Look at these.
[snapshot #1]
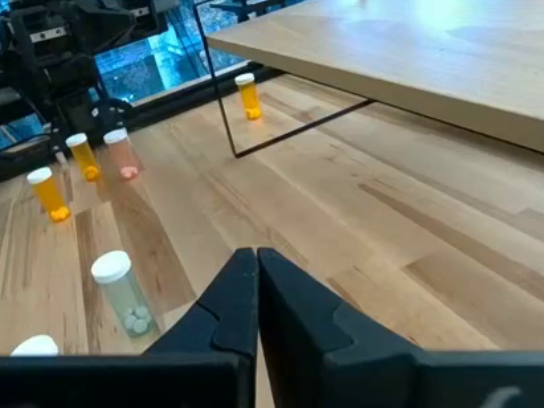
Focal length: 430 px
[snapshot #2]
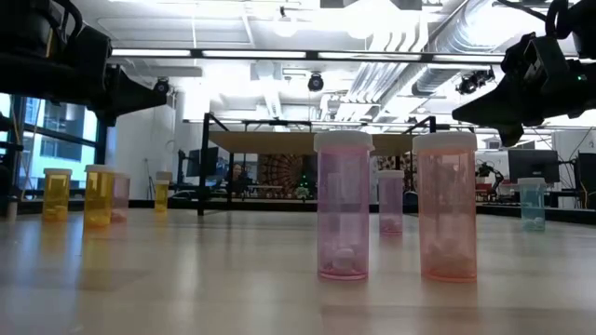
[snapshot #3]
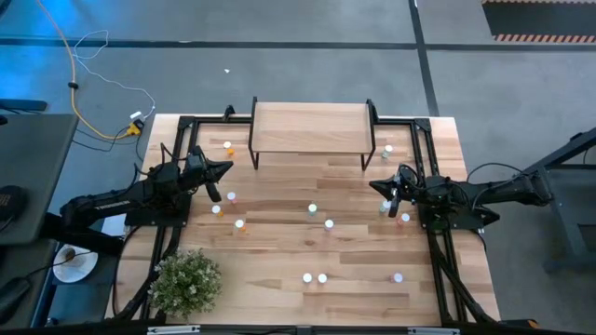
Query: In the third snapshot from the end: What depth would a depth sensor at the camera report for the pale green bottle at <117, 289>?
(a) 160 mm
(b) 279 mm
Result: b
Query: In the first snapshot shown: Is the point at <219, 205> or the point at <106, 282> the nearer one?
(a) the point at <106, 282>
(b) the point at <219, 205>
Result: a
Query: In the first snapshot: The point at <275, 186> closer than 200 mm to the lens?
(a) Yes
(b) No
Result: b
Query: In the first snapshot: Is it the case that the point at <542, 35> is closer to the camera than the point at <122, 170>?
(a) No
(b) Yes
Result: b
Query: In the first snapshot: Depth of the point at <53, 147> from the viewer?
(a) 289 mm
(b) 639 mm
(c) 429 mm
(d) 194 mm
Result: b
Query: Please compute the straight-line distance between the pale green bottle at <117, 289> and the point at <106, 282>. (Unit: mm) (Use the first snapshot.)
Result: 9 mm
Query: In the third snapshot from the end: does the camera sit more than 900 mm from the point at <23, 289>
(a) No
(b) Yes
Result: a
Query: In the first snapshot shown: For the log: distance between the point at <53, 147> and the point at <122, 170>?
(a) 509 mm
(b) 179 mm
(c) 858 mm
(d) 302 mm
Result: b
